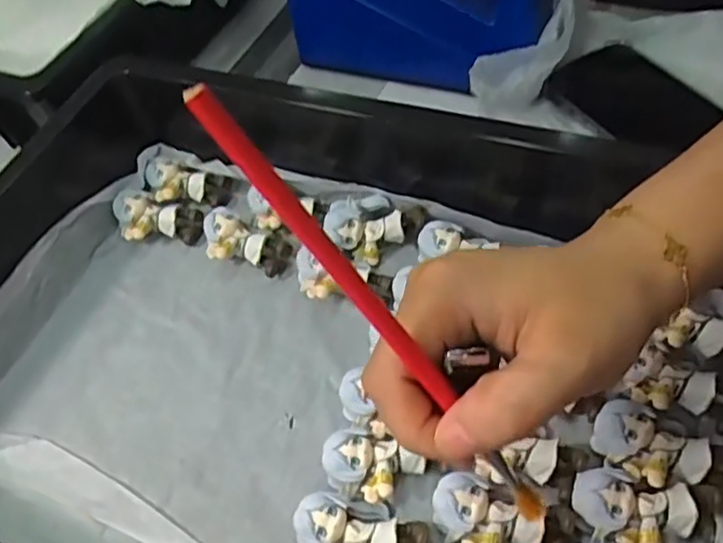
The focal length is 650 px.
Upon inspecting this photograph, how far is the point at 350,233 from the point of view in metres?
0.399

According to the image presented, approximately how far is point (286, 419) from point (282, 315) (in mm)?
69

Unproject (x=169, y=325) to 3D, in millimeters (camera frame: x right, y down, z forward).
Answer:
(-121, 34, 409)

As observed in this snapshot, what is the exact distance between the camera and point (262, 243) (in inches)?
16.10

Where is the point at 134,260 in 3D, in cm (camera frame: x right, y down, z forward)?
(-15.3, -0.7, 43.8)

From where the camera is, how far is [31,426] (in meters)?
0.381

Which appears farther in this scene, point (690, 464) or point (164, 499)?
point (164, 499)

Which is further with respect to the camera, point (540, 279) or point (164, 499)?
point (164, 499)

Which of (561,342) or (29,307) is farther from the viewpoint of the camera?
(29,307)

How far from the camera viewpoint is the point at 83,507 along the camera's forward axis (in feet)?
1.122

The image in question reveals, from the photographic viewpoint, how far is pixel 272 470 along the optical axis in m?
0.346

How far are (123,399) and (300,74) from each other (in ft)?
0.987

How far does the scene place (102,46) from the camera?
47.0 centimetres

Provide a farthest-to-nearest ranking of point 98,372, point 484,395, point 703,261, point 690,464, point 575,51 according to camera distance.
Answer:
point 575,51
point 98,372
point 690,464
point 703,261
point 484,395

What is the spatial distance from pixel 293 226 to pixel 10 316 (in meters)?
0.302

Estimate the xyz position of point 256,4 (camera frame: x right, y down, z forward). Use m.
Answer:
(-0.096, -0.243, 0.587)

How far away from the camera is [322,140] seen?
446 mm

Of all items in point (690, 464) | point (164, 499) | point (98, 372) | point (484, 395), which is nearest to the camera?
point (484, 395)

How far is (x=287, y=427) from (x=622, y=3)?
0.408m

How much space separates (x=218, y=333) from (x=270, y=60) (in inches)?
10.16

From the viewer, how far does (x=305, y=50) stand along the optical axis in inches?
20.73

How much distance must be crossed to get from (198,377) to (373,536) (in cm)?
14.6

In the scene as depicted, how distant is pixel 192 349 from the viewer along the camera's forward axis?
39.8cm
